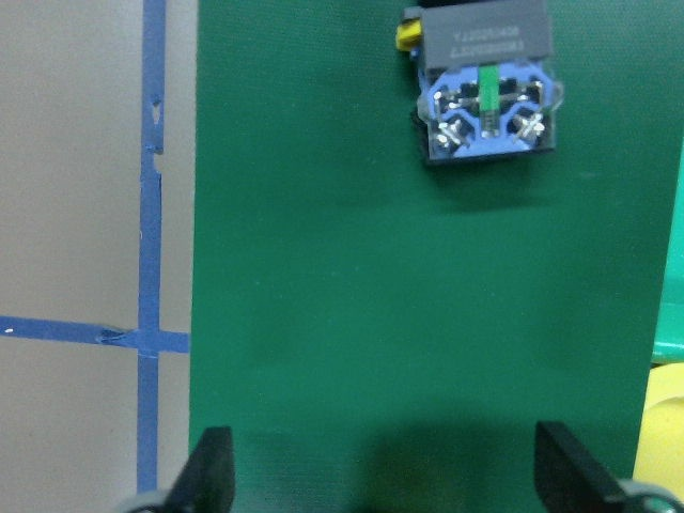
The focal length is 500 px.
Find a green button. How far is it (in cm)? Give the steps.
Position in the image: (485, 95)
Edge pixels: (488, 66), (489, 110)
Size in the image = sqrt((489 - 488)^2 + (110 - 66)^2) = 44 px
True size: about 1.1 cm
Distance = focal length * true size / size in the image = 500 * 1.1 / 44 = 12.5 cm
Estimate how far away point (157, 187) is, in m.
0.227
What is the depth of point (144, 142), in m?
0.224
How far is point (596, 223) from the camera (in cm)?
15.3
